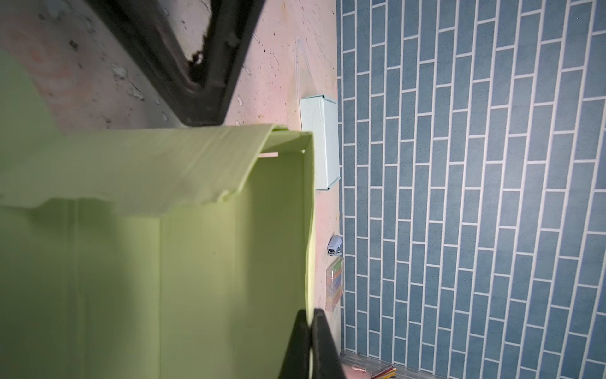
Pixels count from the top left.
Estimate how far from the lens the surface at (255, 89) is. I need it in cm. Answer in JSON. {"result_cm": 24.7}
How far into the scene is the surface at (450, 132), counting from the camera? I need it in cm. Answer in JSON. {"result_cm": 57.5}
In three-dimensional space, how far apart are the surface at (255, 89) and the surface at (383, 242)? I need it in cm. Answer in JSON. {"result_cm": 58.9}
Please report the distance between the lens and the surface at (284, 91). I need it in cm. Answer in JSON. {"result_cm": 31.3}
please estimate depth for the surface at (199, 83)
I need it in cm. Answer in JSON. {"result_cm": 7.4}
In three-dimensional space, how far apart are the surface at (71, 50) and the surface at (436, 152)? I need it in cm. Answer in JSON. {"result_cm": 68.2}
Work out how far the surface at (383, 242) is from the camera's viewpoint. I need it in cm. Answer in JSON. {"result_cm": 68.5}
